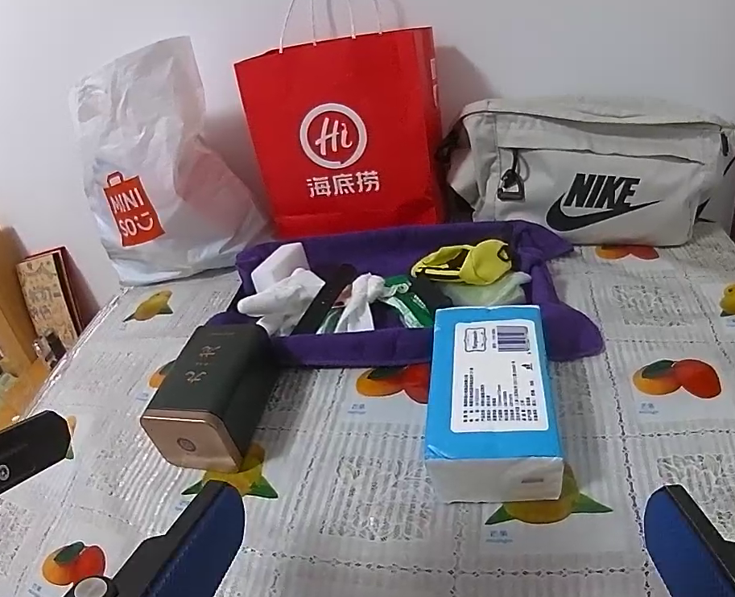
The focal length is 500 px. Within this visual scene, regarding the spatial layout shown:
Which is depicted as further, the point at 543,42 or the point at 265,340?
the point at 543,42

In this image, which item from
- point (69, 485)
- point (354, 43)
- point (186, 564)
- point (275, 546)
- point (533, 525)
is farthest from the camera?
point (354, 43)

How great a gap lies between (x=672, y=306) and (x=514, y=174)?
243 mm

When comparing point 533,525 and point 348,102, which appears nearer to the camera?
point 533,525

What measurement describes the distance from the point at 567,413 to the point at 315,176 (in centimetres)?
42.6

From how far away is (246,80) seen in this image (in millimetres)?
574

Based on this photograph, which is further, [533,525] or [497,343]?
[497,343]

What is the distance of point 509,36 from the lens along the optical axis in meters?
0.59

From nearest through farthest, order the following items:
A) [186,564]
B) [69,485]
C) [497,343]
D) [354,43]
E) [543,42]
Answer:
1. [186,564]
2. [497,343]
3. [69,485]
4. [354,43]
5. [543,42]

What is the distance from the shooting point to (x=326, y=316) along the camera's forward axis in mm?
509

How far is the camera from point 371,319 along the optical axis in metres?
0.49

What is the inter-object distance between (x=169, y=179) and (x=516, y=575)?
560 mm

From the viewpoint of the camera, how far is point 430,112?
0.59 m

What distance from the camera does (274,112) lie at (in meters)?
0.59

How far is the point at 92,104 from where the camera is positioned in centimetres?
53.6

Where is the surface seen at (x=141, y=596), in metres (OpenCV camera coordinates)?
(-0.042, 0.050, 0.069)

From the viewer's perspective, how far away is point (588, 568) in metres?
0.26

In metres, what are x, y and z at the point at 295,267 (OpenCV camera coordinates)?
(-0.083, -0.036, 0.562)

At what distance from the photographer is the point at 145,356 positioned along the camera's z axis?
551 mm

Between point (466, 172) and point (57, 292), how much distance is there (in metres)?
0.86

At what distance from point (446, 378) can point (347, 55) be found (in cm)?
39.8

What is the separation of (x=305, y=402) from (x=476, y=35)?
1.711 feet

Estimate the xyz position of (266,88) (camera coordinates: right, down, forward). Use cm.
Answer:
(-13.3, -26.2, 57.6)
